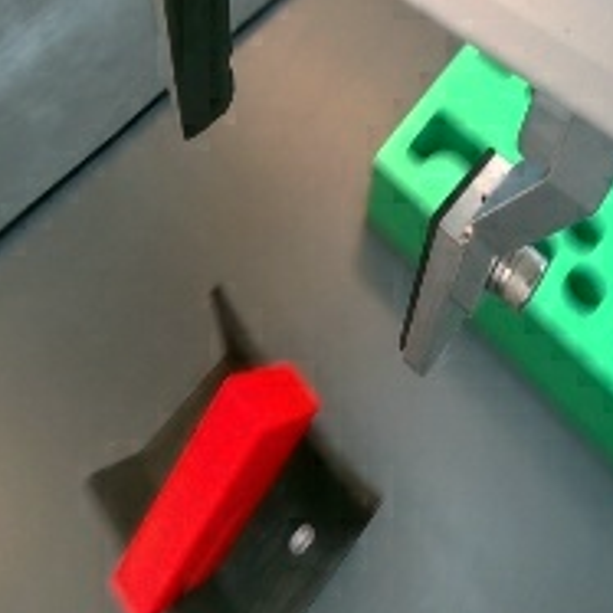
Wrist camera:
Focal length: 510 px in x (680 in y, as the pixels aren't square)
- I need to know which is nearer the camera, the point at 224,4 or the point at 529,568.
- the point at 224,4
- Compute the norm of the vector from the point at 247,444 to the point at 522,539. I need it in mm.
- 192 mm
- Am I right that the point at 381,234 is closer to the camera than the point at 522,539, or not?
- no
- Distance of the point at 372,447 relative to the point at 224,4? I need it in mm.
- 229 mm
